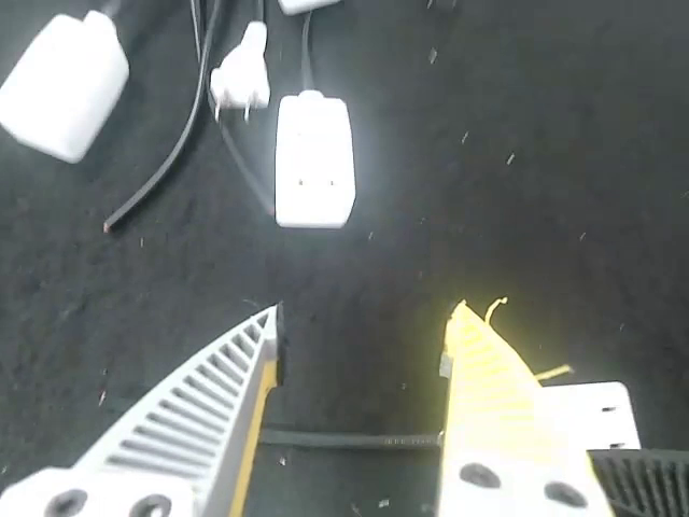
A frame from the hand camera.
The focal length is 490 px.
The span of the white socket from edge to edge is 1.2 inches.
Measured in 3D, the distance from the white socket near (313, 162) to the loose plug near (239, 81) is 2.1 inches.
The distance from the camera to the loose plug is 8.3 inches.
